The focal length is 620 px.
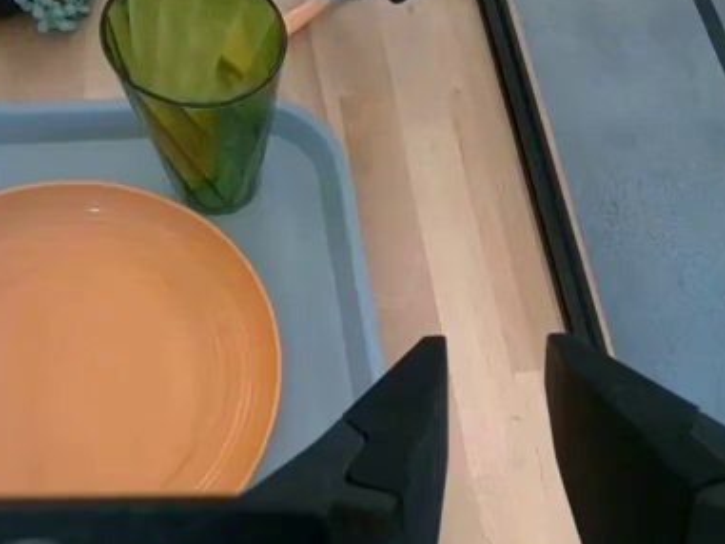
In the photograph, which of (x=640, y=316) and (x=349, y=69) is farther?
(x=640, y=316)

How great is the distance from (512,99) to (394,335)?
239 mm

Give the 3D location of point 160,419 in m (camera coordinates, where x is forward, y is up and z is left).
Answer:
(0.398, -0.092, 0.124)

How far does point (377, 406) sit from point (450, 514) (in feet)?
1.21

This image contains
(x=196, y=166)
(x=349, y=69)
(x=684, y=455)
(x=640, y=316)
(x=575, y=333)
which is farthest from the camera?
(x=640, y=316)

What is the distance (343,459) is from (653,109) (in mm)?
1771

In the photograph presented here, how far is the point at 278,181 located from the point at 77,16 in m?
0.20

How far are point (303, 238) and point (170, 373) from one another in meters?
0.13

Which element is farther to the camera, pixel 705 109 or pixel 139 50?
pixel 705 109

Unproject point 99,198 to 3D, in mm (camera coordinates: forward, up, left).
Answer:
(424, 48, 171)

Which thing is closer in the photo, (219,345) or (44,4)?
(219,345)

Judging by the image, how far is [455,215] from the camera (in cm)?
49.1

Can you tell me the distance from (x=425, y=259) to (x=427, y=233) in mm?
23

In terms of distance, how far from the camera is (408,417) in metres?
0.07

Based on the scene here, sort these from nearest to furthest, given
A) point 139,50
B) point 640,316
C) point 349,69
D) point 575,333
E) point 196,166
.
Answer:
point 139,50 < point 196,166 < point 575,333 < point 349,69 < point 640,316

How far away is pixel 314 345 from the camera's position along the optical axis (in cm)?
43.7

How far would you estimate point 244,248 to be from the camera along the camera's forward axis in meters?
0.46

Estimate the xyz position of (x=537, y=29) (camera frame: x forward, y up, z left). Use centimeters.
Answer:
(161.3, 65.3, -47.1)

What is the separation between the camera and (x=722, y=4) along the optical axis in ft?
5.86

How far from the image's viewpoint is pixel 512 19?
56.0cm

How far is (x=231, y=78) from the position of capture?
391 millimetres

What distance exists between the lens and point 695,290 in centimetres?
141.0

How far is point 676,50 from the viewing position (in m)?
1.68
